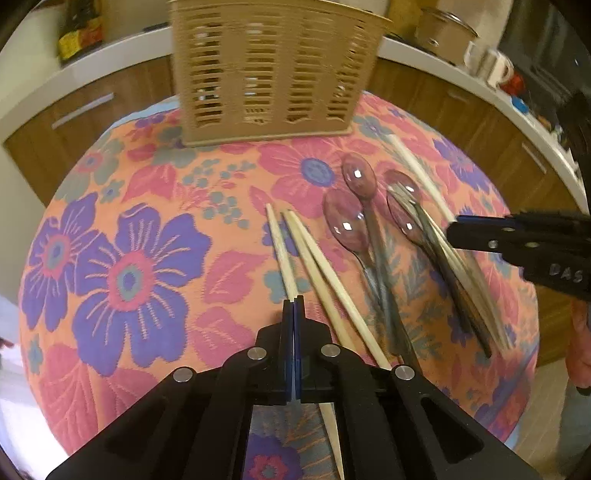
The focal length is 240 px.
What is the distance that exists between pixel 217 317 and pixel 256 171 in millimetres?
124

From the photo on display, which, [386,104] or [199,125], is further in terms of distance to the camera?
[386,104]

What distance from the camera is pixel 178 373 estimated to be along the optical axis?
5.9cm

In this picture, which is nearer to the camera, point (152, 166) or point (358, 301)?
point (358, 301)

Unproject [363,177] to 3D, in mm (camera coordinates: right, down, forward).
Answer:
(62, -57, 202)

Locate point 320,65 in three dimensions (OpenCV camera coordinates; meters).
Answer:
(0.022, -0.154, 0.165)

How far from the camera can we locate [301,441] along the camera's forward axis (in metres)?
0.09

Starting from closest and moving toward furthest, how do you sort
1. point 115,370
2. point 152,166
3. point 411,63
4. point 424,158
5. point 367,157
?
point 115,370 < point 152,166 < point 367,157 < point 424,158 < point 411,63

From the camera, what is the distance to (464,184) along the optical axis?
0.25 m

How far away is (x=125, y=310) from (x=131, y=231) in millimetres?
61

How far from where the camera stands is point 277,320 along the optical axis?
131 mm

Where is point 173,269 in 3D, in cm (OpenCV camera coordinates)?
(-7.9, 1.9, 13.7)

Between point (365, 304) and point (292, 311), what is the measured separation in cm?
6.1

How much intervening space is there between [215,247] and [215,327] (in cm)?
5.3

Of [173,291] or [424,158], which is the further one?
[424,158]

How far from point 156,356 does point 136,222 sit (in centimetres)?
10.0

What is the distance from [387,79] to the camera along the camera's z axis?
17.47 inches

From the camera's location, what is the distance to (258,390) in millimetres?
60

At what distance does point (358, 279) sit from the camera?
6.03 inches

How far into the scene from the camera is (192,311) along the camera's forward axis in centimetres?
12.6

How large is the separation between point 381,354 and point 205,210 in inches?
6.08

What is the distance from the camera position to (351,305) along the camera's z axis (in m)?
0.14

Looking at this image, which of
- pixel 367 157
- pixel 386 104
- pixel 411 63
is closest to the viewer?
pixel 367 157
